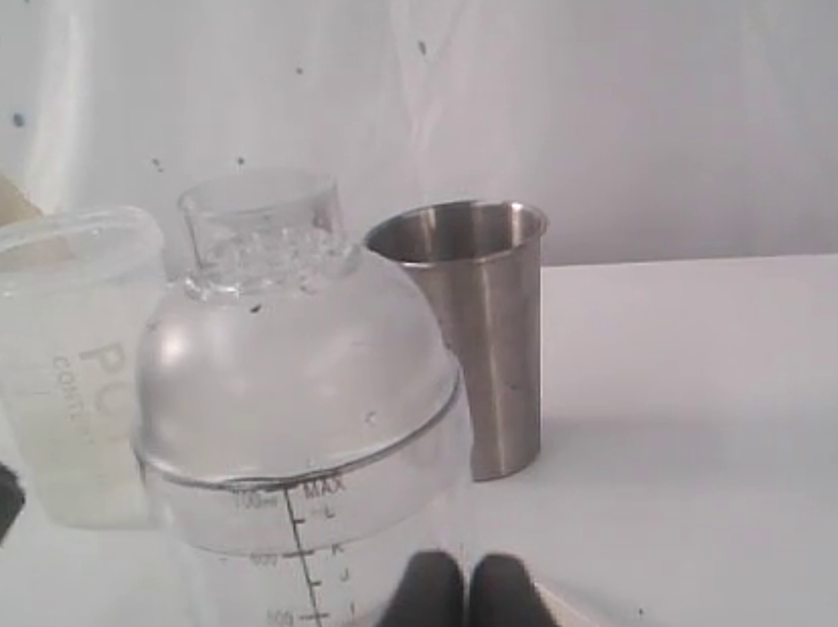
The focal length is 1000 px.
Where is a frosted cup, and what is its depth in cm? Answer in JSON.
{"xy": [59, 290], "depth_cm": 44.7}
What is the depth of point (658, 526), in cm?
44.9
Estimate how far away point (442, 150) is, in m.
0.768
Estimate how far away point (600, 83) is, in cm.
72.2
